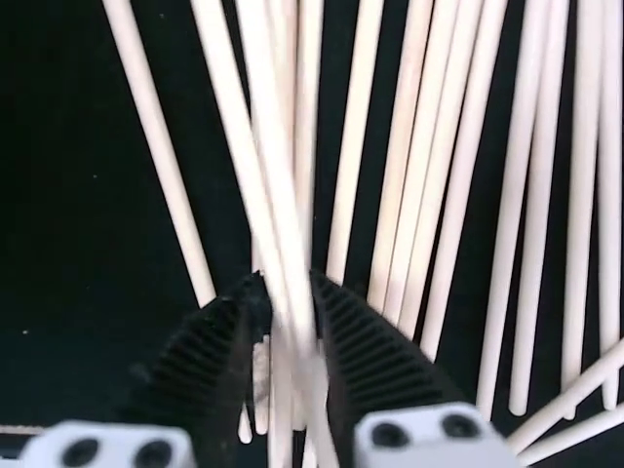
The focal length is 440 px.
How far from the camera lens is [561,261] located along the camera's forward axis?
0.142 metres

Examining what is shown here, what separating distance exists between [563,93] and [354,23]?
61 mm

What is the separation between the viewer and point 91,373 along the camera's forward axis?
15.3 centimetres

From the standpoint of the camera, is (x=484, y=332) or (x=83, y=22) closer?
(x=83, y=22)

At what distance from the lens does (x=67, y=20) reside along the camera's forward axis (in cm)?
11.1

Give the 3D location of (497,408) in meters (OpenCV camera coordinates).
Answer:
(0.070, 0.066, 0.164)

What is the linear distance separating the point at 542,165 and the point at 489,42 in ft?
0.126

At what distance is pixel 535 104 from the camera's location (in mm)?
121

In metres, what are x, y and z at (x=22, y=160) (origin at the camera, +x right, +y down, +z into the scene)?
(-0.079, -0.019, 0.124)

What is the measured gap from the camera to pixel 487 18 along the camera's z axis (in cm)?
11.2

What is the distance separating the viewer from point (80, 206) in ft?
0.426

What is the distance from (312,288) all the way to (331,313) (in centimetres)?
1.4

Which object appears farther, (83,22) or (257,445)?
(257,445)

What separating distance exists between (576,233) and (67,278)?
0.517 feet

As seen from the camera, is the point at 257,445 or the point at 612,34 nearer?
the point at 612,34

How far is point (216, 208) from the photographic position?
0.131 meters

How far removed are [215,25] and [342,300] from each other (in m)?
0.075

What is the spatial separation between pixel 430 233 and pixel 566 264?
47mm

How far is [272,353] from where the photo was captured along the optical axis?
13.7 cm

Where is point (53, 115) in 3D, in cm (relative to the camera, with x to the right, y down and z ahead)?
(-6.8, -3.0, 12.0)

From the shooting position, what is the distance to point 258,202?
11.8cm
